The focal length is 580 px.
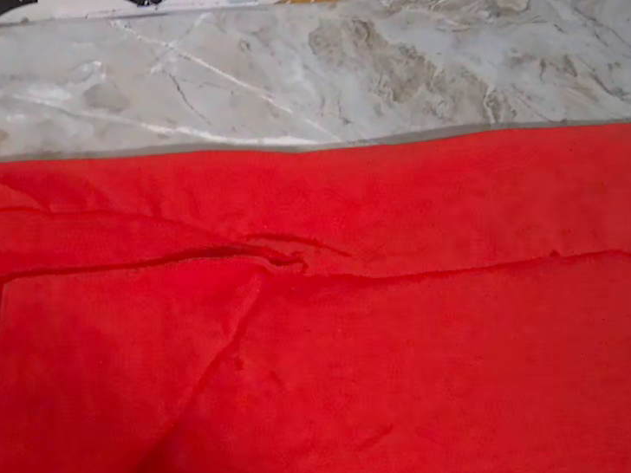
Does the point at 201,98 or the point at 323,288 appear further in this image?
the point at 201,98

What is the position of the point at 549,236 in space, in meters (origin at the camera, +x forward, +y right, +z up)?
(0.422, 0.128, -0.003)

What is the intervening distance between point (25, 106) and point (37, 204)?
0.07 metres

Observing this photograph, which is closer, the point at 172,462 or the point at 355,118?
the point at 172,462

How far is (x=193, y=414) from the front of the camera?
0.27m

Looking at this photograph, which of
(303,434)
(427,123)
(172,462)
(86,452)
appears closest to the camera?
(86,452)

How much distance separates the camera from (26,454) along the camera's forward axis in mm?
213

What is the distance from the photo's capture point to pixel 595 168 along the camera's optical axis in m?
0.47

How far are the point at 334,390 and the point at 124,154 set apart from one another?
16.1cm

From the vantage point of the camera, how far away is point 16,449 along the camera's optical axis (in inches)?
8.34

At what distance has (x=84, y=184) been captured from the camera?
0.28 metres

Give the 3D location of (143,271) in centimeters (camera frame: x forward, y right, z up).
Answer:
(27.8, -8.2, -1.6)

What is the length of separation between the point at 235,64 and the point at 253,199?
100mm

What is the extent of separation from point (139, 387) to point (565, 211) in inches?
11.56

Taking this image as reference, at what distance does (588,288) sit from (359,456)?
18.9 cm

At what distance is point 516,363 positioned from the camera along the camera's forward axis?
366mm

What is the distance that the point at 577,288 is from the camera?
16.25 inches

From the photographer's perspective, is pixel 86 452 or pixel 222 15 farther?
pixel 222 15

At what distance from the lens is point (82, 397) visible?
0.24 metres

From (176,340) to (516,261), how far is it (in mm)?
216

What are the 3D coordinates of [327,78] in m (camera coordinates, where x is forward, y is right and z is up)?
(0.412, 0.002, 0.093)

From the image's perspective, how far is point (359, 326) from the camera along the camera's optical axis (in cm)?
33.1

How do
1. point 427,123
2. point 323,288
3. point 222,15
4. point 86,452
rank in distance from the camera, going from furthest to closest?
1. point 427,123
2. point 222,15
3. point 323,288
4. point 86,452
